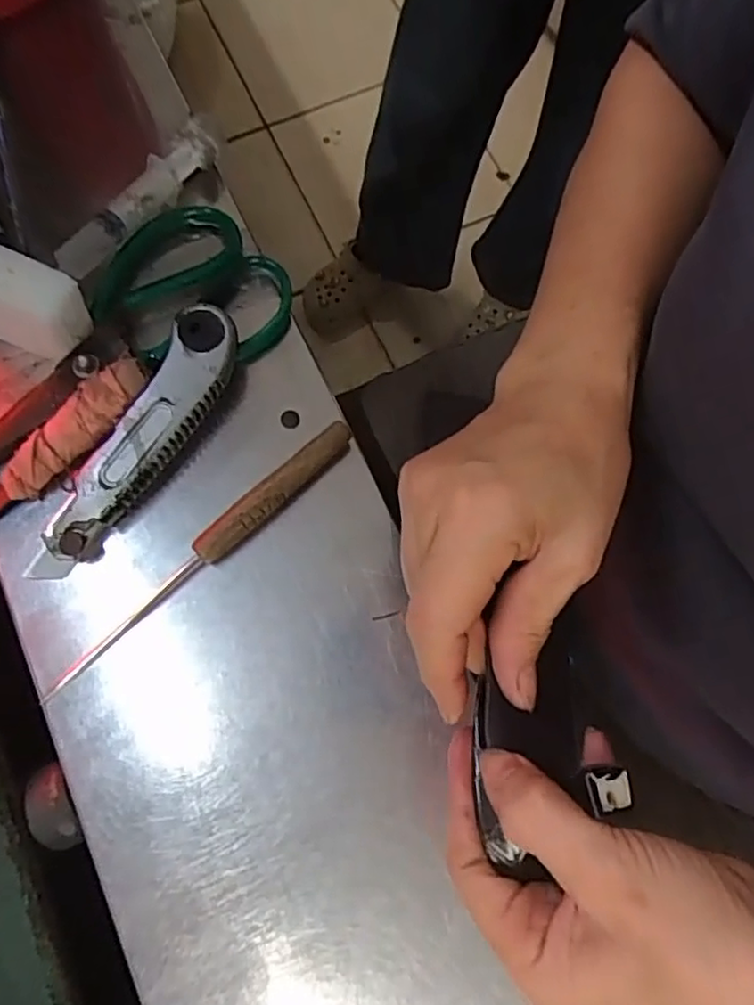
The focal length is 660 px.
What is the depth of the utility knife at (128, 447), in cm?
34.3
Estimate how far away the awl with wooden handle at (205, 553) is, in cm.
33.4
